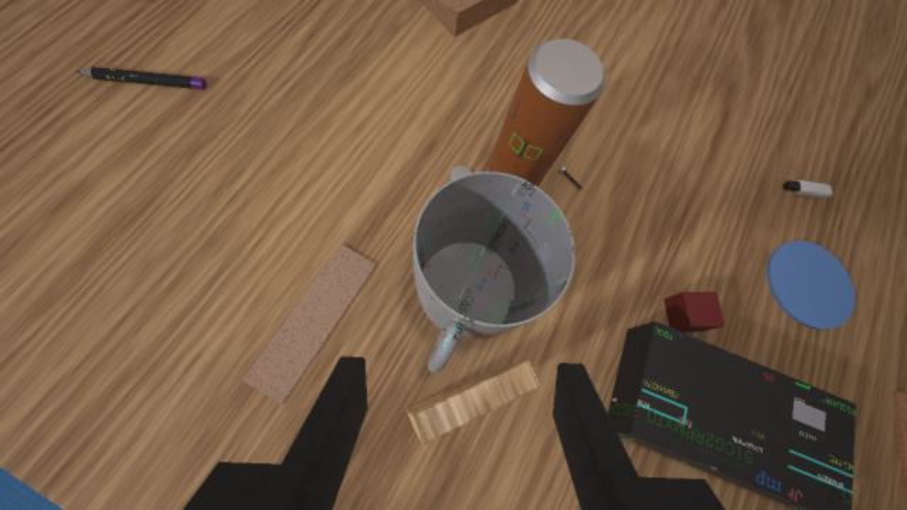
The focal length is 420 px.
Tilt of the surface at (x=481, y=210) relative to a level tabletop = 86°
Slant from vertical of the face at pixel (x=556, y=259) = 3°
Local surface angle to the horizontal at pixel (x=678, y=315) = 90°
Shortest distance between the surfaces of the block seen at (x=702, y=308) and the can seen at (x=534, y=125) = 15.0 centimeters
